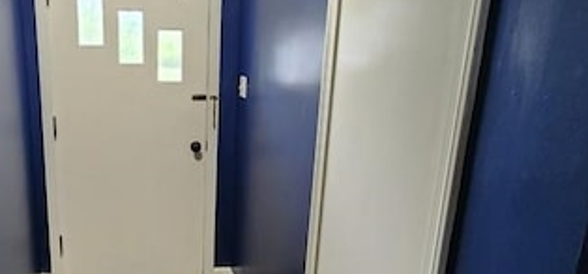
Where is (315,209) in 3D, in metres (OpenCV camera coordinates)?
(0.06, 0.25, 1.73)

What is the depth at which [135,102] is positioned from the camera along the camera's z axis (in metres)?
2.67

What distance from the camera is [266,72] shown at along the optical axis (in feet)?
7.74

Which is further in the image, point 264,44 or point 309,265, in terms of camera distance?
point 264,44

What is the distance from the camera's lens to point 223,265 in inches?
120

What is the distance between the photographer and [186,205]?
2.89 metres

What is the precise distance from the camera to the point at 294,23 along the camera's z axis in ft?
6.63

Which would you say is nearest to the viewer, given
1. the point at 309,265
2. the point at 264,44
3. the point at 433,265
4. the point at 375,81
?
the point at 433,265

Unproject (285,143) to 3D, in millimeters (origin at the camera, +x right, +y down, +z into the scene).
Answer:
(-50, 30, 2093)

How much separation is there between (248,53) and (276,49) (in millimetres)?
466

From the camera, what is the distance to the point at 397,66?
130 cm

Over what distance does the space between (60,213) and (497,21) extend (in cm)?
244

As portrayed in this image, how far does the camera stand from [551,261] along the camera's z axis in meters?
0.89

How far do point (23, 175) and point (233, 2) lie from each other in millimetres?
1495

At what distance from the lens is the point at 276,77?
222 centimetres

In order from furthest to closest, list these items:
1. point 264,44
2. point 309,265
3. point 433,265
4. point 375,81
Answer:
point 264,44 → point 309,265 → point 375,81 → point 433,265

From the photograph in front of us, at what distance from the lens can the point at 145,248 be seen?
113 inches

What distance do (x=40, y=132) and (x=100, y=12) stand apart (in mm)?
743

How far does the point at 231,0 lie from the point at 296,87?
1060mm

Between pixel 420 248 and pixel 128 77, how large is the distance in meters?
1.97

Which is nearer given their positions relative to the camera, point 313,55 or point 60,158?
point 313,55

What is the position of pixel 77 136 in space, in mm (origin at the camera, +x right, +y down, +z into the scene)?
(-1228, -14, 2586)

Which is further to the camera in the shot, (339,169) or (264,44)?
(264,44)
